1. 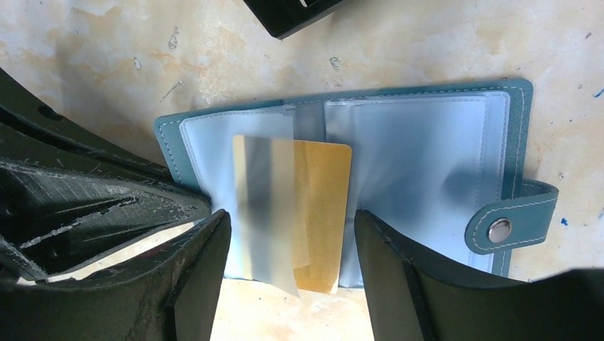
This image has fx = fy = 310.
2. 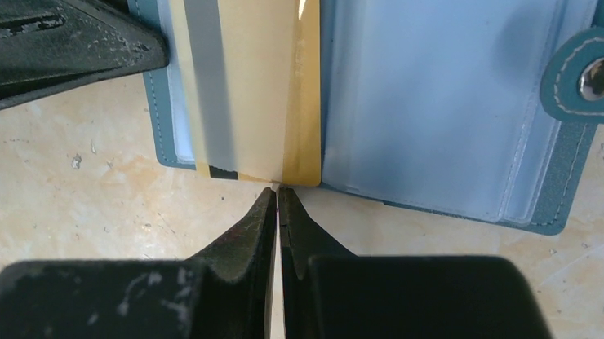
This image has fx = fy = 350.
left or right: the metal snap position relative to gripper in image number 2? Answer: right
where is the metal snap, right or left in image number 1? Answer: right
